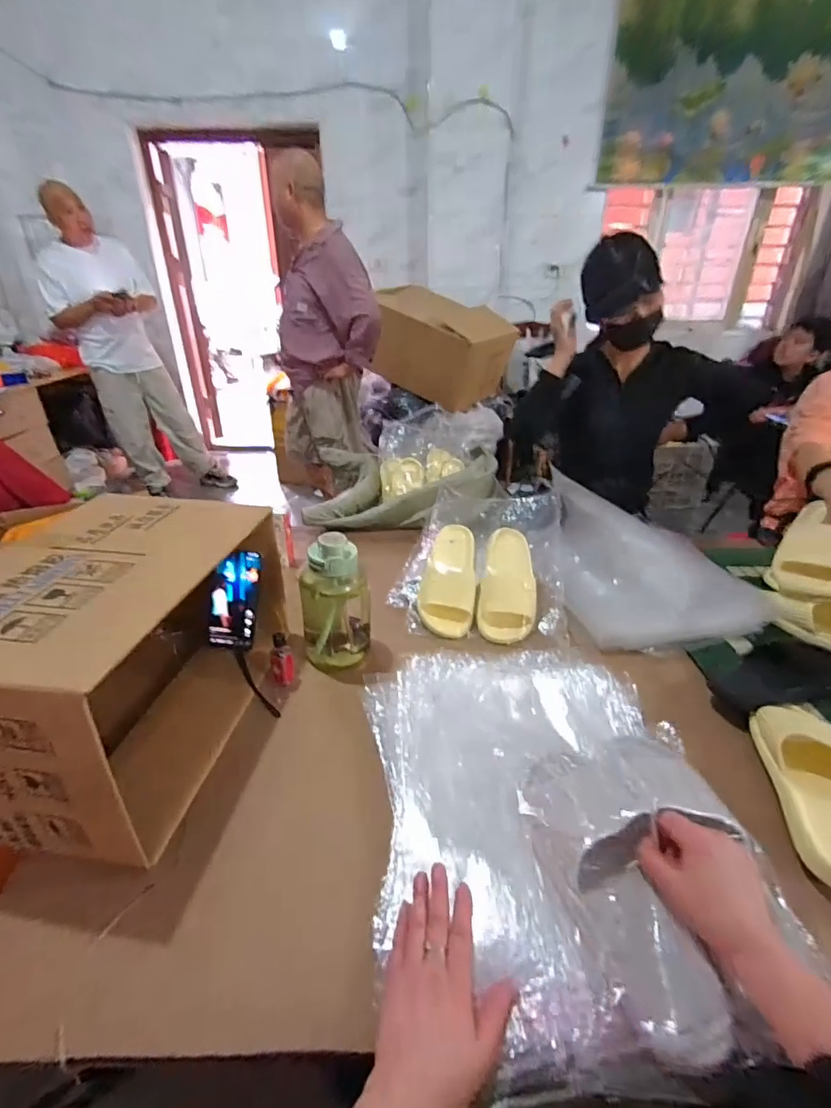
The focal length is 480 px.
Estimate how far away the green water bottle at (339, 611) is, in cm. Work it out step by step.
Edge pixels: (328, 532), (341, 670)
Physical size parallel to the image plane ~ 21.7 cm
Size in pixels = sqrt((341 - 328)**2 + (670 - 532)**2) = 139 px
Distance = focal length * physical size / size in pixels = 480 * 21.7 / 139 = 74.9 cm
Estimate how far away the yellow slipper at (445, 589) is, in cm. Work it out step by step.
Edge pixels: (459, 524), (440, 638)
Physical size parallel to the image plane ~ 21.8 cm
Size in pixels = sqrt((459 - 440)**2 + (638 - 524)**2) = 116 px
Distance = focal length * physical size / size in pixels = 480 * 21.8 / 116 = 90.2 cm
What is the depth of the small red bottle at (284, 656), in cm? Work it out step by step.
Edge pixels: (283, 633), (283, 687)
Physical size parallel to the image plane ~ 8.3 cm
Size in pixels = 687 - 633 = 54 px
Distance = focal length * physical size / size in pixels = 480 * 8.3 / 54 = 73.8 cm
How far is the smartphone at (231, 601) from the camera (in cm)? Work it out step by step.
Edge pixels: (238, 551), (229, 649)
Physical size parallel to the image plane ~ 15.8 cm
Size in pixels = sqrt((238 - 229)**2 + (649 - 551)**2) = 98 px
Distance = focal length * physical size / size in pixels = 480 * 15.8 / 98 = 77.4 cm
